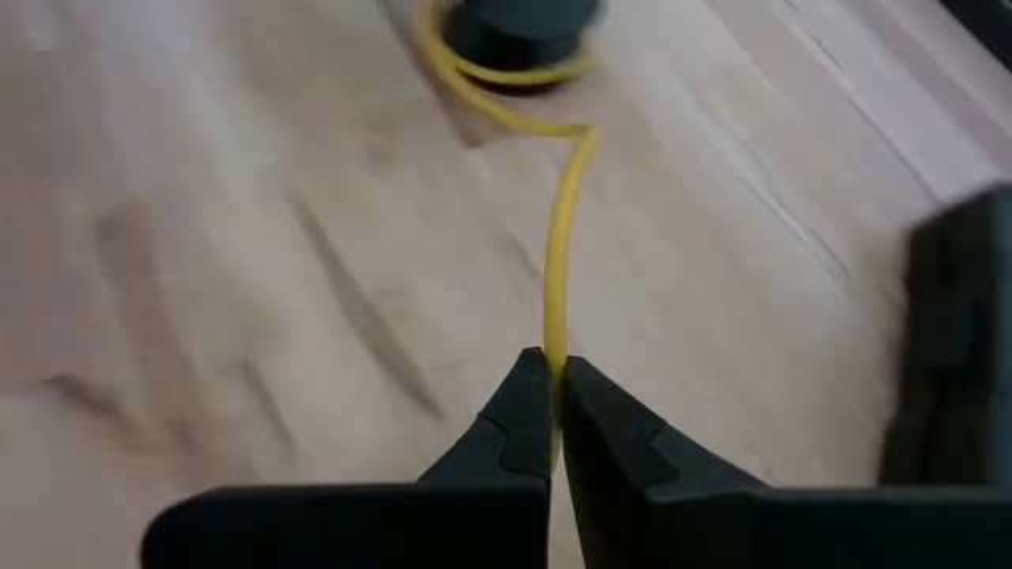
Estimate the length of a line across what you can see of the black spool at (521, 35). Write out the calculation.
True size ≈ 6.2 cm
Opposite edges: (443, 35), (581, 35)
Size in pixels = 581 − 443 = 138 px
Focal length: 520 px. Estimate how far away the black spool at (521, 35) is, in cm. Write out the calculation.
Distance from the camera = focal length × true size / size in pixels = 520 × 6.2 / 138 = 23.4 cm
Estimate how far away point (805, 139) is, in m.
0.259
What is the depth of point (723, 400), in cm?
19.2
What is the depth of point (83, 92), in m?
0.189
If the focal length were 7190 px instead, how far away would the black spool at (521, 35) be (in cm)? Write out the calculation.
Distance from the camera = focal length × true size / size in pixels = 7190 × 6.2 / 138 = 323.0 cm
